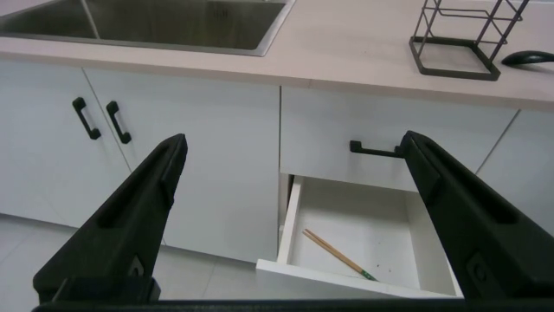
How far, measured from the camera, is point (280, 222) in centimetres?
73.2

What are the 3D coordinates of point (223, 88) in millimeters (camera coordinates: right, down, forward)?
(-94, -128, 503)

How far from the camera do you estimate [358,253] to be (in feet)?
2.184

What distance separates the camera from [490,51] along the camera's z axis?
1.795 feet

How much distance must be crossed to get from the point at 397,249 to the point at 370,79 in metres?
0.434

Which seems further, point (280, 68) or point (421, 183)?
point (280, 68)

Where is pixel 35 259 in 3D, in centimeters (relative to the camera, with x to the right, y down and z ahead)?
(-87.5, 35.9, 102.3)

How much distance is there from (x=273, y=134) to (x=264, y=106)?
0.065m

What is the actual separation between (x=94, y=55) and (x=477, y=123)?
675mm

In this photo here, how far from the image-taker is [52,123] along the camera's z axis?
2.152ft

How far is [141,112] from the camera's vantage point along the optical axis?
0.577 m

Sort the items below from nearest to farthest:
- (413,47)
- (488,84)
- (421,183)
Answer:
(421,183) → (488,84) → (413,47)

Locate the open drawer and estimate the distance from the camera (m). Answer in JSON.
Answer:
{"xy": [290, 217], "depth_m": 0.578}

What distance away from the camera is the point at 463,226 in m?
0.089

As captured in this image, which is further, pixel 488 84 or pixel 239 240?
pixel 239 240

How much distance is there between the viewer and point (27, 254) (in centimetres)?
103.6

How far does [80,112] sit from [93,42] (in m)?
0.146

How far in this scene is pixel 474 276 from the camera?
83mm
